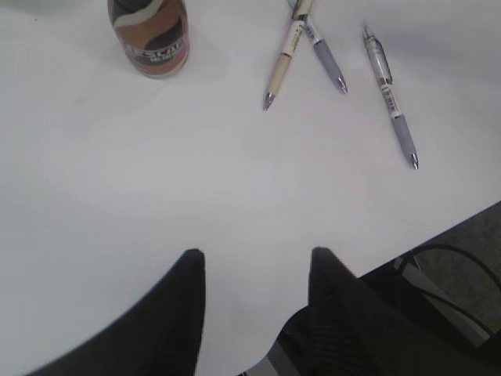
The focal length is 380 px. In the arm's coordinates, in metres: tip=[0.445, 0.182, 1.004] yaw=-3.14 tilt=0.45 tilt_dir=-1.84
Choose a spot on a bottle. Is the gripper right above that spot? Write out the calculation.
Bottle: pixel (150, 27)
Going straight down, the gripper lands at: (220, 225)
Offset right in the image ≈ -0.056 m
Offset up in the image ≈ 0.144 m
Image right, in the arm's axes = (cos(yaw), sin(yaw)) = (cos(-3.14), sin(-3.14)) = (-1.000, -0.002)
Image up, in the arm's axes = (-sin(yaw), cos(yaw)) = (0.002, -1.000)
Move = offset right × image right + offset up × image up = -0.056 × (-1.000, -0.002) + 0.144 × (0.002, -1.000) = (0.056, -0.144) m
Target = tip + move = (0.445, 0.182) + (0.056, -0.144) = (0.501, 0.038) m
Distance to move = √(0.056² + (-0.144)²) = 0.155 m
Lined up (within 0.02 m)? 0.155 ≥ 0.02, so no
